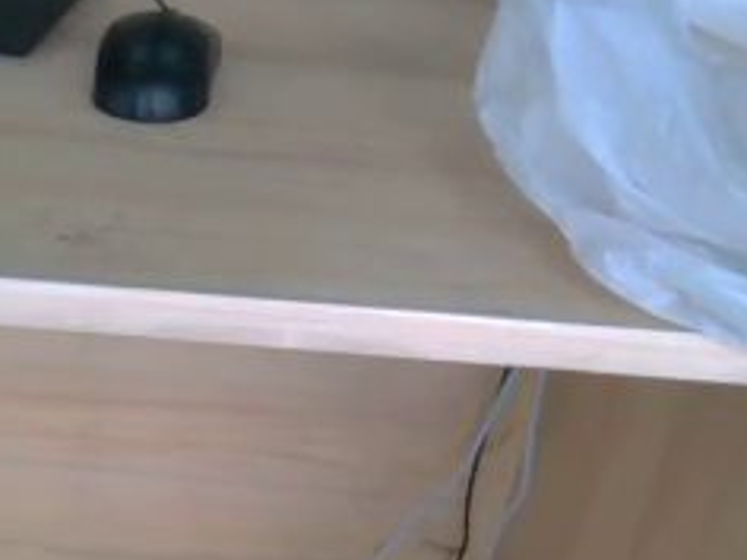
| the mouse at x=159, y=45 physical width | 2.0 in |
